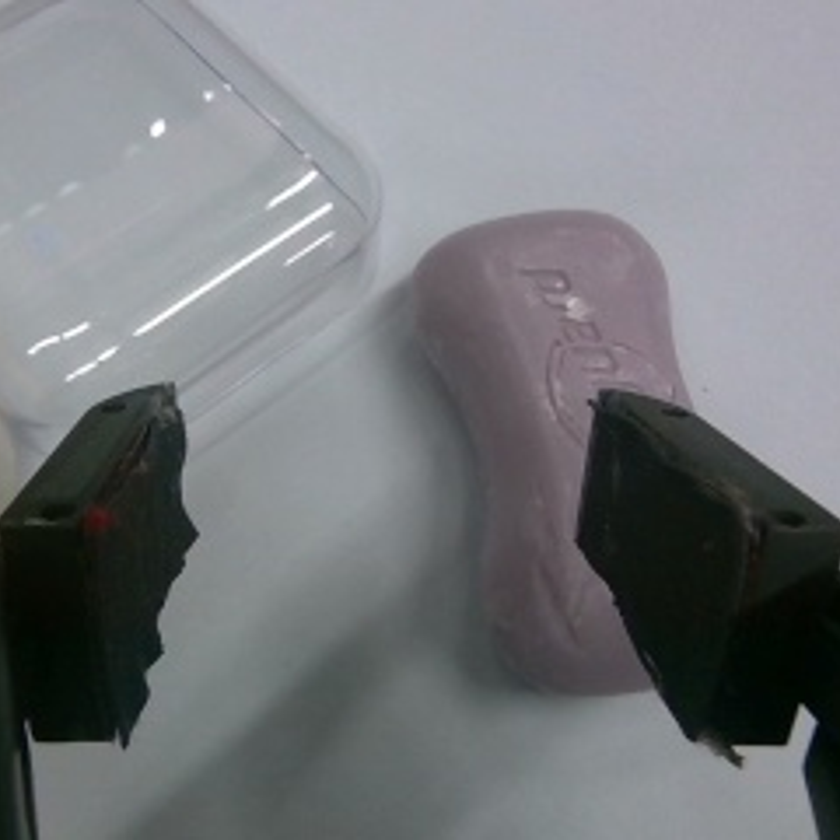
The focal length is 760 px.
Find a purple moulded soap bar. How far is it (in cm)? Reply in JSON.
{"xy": [540, 288], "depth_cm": 14.1}
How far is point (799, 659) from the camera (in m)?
0.070
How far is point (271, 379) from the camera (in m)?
0.169
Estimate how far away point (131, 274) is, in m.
0.180
